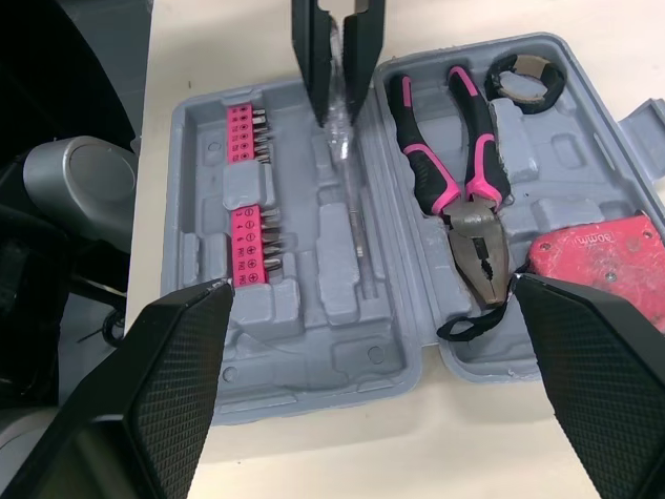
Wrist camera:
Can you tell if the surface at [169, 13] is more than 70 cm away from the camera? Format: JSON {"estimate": false}
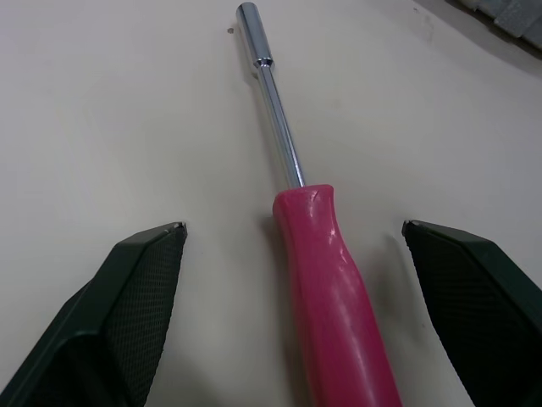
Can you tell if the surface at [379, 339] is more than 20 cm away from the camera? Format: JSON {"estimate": false}
